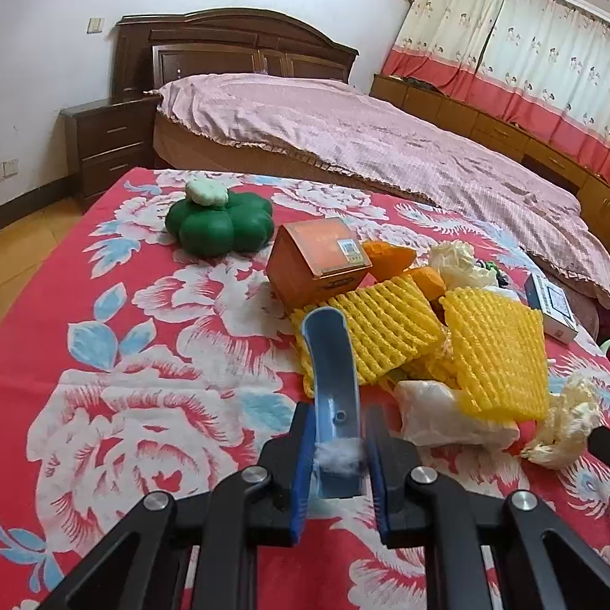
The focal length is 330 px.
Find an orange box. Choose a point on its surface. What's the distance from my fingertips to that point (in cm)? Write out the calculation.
Where the fingertips would meet: at (343, 414), depth: about 13.1 cm
Orange box: at (316, 260), depth: about 17.9 cm
Ahead = object depth - fingertip depth = 17.9 - 13.1 = 4.8 cm
Right of the fingertips: about -1.5 cm
Down from the fingertips: about -7.2 cm
Distance = sqrt(ahead^2 + right^2 + down^2) = sqrt(4.8^2 + (-1.5)^2 + (-7.2)^2) = 8.8 cm
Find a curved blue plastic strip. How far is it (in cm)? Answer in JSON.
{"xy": [322, 328], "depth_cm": 12.8}
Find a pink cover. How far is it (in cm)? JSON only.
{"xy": [352, 133], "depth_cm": 93.4}
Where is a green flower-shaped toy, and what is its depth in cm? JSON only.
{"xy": [215, 222], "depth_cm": 22.7}
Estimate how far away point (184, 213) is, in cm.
22.9
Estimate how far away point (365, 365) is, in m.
0.169
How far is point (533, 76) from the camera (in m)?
2.023
